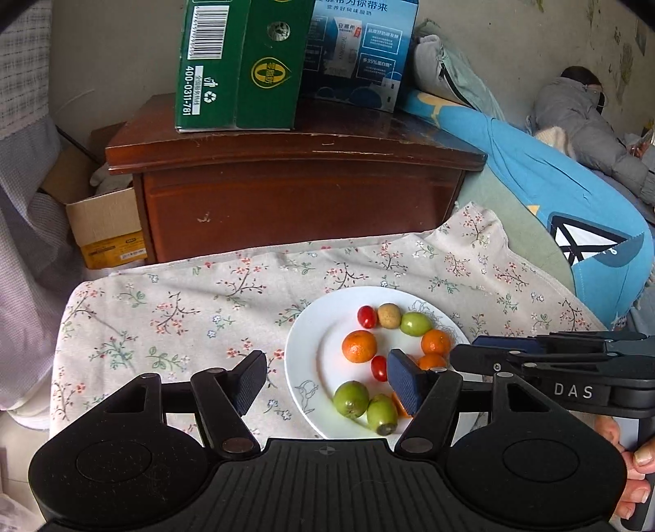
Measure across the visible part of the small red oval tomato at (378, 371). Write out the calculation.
Real size ≈ 2.5 cm
Edge pixels: (378, 355), (379, 381)
Apparent size = √((379 − 378)² + (381 − 355)²) = 26 px
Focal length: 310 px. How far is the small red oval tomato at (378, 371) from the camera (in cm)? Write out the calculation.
Depth = focal length × real size ÷ apparent size = 310 × 2.5 ÷ 26 = 29.8 cm
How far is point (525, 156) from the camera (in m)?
0.34
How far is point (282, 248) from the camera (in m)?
0.38
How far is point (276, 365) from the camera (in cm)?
27.7
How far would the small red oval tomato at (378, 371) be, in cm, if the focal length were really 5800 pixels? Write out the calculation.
Depth = focal length × real size ÷ apparent size = 5800 × 2.5 ÷ 26 = 557.7 cm
